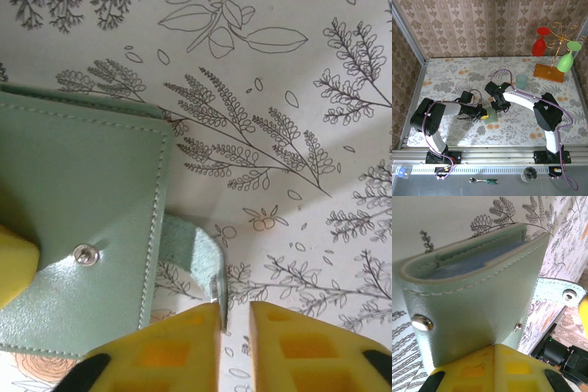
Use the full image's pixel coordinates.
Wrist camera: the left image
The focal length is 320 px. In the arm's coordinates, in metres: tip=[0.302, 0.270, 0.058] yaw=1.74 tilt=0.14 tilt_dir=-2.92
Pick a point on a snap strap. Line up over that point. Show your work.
Snap strap: pixel (201, 256)
Spot straight below the gripper: (234, 247)
Gap right in the image ≈ -0.015 m
Gap up in the image ≈ -0.004 m
Image right, in the arm's axes = (cos(yaw), sin(yaw)) = (cos(1.74), sin(1.74)) = (-0.168, 0.986)
Image up, in the arm's axes = (-sin(yaw), cos(yaw)) = (-0.986, -0.168)
Move = gap right × image right + gap up × image up = -0.015 × (-0.168, 0.986) + (-0.004) × (-0.986, -0.168) = (0.006, -0.014) m
New position = tip + move = (0.302, 0.270) + (0.006, -0.014) = (0.308, 0.256) m
Length of the move = √(0.006² + (-0.014)²) = 0.015 m
Lined up before moving (within 0.02 m)? 0.015 < 0.02, so yes
